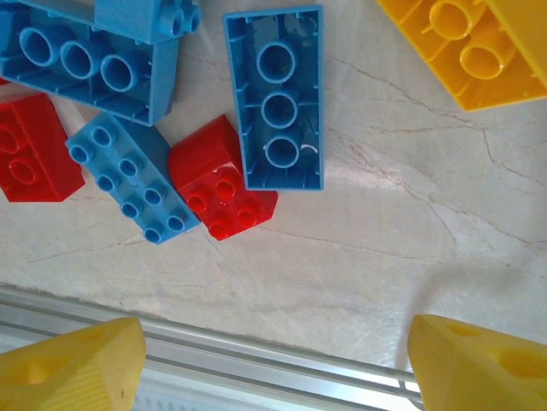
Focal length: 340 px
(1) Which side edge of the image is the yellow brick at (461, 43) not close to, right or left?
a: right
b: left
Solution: b: left
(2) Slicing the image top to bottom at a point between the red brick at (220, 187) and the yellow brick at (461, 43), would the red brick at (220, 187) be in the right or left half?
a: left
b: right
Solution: a: left
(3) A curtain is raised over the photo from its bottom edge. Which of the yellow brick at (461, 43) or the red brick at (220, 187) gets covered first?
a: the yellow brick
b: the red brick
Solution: b: the red brick
